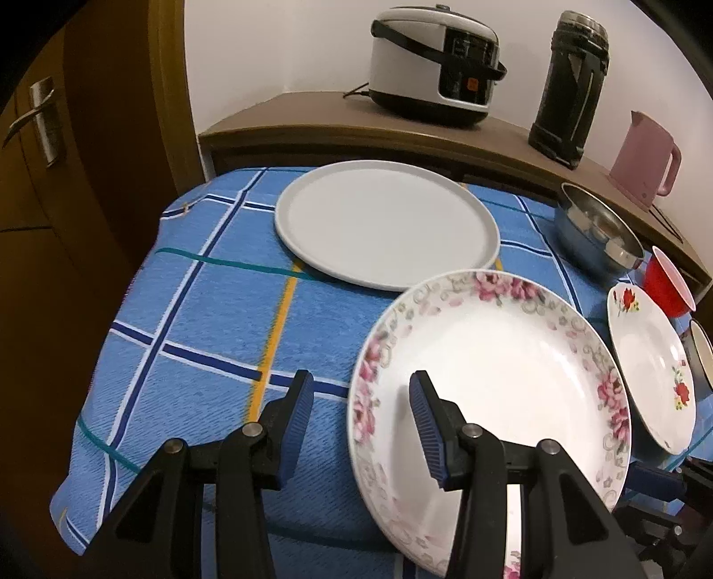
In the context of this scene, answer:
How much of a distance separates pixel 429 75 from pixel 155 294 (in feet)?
1.331

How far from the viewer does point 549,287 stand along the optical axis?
19.4 cm

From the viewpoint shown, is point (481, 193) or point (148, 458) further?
point (481, 193)

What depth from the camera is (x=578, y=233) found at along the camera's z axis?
0.628ft

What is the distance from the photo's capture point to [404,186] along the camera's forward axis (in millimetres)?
268

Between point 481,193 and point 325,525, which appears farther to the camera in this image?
point 481,193

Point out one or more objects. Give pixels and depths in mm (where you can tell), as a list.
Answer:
- pink kettle [644,161]
- plain grey flat plate [386,225]: 222 mm
- pink-floral plate [504,356]: 146 mm
- wooden counter [312,120]: 299 mm
- rice cooker [435,65]
- dark flask [573,85]

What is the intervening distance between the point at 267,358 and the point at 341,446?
61 mm

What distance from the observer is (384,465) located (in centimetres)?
10.4

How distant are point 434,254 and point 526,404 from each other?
128 millimetres

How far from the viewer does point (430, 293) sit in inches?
5.73

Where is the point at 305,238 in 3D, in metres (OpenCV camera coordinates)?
(-0.041, -0.052, 0.203)

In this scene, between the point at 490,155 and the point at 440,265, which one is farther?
the point at 490,155

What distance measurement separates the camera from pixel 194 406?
118mm

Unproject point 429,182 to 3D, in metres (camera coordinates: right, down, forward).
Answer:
(0.080, -0.139, 0.279)

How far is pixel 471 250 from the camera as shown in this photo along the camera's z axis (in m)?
0.211

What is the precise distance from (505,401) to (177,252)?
25.8 centimetres

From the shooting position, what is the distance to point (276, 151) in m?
0.314
